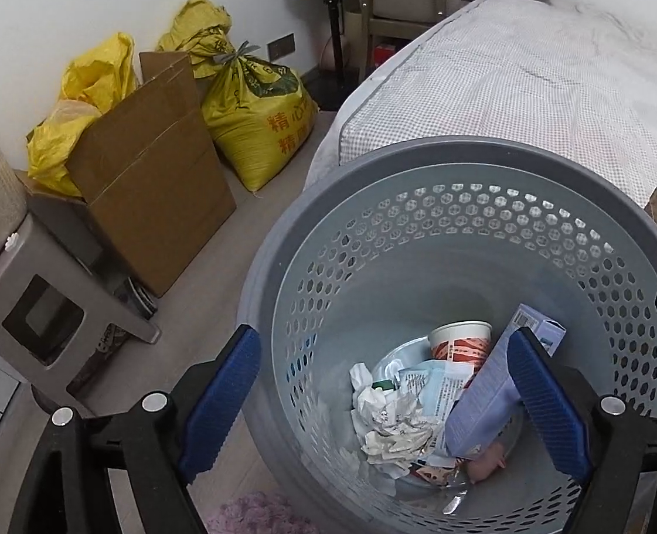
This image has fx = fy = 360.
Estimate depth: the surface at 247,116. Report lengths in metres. Its depth is about 1.076 metres.
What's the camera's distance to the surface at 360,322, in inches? 12.6 inches.
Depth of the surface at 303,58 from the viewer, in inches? 58.4 inches from the camera.
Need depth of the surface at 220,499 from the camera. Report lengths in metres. Roughly 0.668 metres.
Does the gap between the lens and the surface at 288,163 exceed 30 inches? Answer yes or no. yes
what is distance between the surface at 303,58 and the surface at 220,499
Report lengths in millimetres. About 1701 millimetres.
